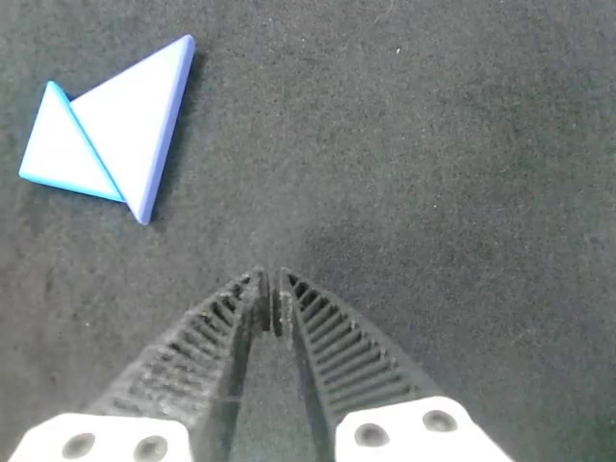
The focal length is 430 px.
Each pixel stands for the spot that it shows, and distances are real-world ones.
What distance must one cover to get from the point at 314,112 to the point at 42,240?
10.6 cm

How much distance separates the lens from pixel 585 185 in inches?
6.38

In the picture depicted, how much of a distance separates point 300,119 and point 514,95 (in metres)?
0.08

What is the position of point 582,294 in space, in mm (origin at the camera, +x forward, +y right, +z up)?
(156, 95, -23)

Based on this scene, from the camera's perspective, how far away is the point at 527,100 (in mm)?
166

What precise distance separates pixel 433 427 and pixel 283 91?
0.12 m

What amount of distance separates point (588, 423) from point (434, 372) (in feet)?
0.18

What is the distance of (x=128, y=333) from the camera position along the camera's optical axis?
14.8cm

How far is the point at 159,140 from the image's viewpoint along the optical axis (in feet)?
0.49

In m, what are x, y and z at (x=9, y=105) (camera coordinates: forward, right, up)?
(0.157, -0.112, 0.046)

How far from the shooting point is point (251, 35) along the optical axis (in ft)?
0.54

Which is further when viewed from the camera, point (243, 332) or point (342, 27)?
point (342, 27)

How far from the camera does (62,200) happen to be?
15.3cm

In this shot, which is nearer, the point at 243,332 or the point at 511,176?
the point at 243,332

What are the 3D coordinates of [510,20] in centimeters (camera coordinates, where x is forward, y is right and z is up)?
(17.0, 7.5, 8.2)

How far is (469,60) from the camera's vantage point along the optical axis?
0.548 ft

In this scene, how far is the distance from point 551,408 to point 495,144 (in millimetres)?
95

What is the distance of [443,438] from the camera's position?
0.244 feet

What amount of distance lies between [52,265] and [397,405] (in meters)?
0.13

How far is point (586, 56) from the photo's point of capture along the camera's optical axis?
16.9 centimetres

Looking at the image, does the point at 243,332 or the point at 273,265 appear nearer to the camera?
the point at 243,332
